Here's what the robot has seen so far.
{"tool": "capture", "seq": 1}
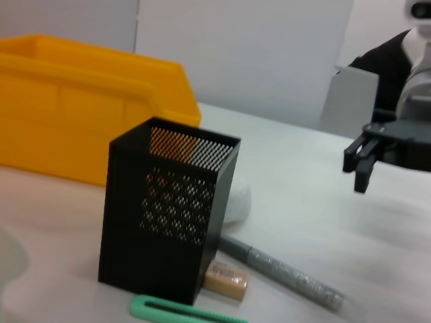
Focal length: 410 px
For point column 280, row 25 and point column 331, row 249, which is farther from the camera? Point column 280, row 25
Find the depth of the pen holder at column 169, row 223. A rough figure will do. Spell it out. Eleven inches
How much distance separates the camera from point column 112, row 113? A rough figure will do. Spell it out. Fifteen inches
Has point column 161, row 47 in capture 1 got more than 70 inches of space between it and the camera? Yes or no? No
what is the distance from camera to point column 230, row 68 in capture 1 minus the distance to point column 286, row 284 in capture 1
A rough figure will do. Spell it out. Twenty inches
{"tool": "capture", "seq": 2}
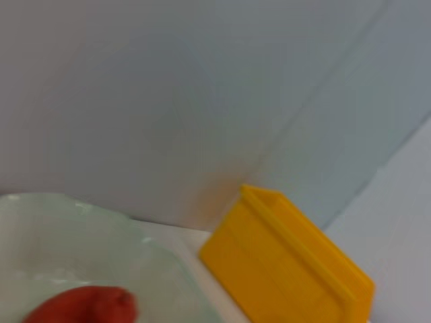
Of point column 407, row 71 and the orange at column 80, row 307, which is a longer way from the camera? Point column 407, row 71
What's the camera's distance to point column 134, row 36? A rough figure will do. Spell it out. Fifteen inches
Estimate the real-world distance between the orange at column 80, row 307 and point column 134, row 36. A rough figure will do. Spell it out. Nine inches
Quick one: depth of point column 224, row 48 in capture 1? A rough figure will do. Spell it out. Thirty-two inches
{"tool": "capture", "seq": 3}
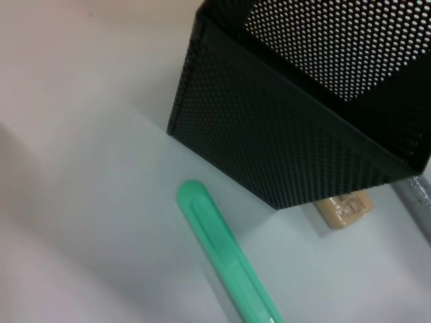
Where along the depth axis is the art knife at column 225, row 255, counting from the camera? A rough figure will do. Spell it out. Eight inches
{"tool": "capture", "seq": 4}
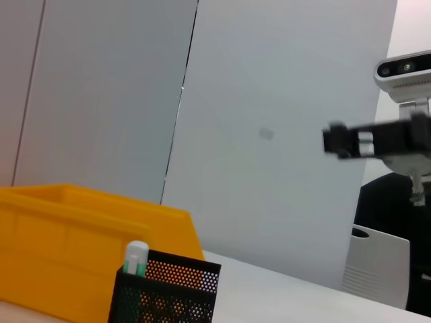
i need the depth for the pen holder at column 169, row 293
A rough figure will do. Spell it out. Eleven inches
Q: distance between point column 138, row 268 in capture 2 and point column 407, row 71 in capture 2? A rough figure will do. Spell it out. Twenty-two inches
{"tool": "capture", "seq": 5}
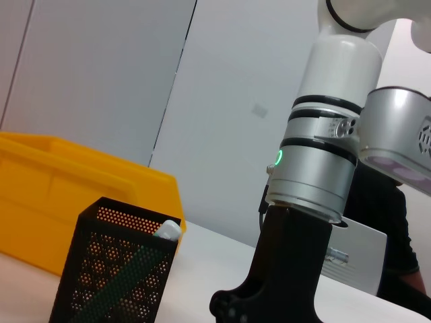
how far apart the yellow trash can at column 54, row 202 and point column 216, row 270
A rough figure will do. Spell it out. Ten inches
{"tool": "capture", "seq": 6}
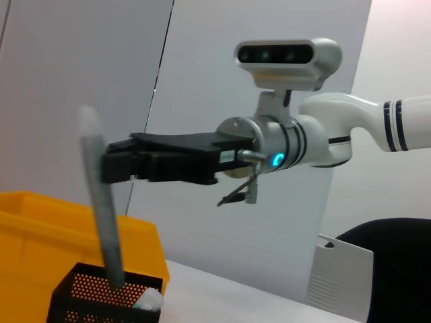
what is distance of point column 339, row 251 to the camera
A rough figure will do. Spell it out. Sixty-one inches
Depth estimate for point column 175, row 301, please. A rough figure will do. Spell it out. Twenty-four inches
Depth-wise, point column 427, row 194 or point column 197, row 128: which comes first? Point column 197, row 128
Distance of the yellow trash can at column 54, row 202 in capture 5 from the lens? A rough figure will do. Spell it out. Seventeen inches
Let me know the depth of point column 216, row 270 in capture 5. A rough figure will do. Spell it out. Twenty-three inches
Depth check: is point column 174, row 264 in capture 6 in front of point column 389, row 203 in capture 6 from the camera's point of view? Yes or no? Yes
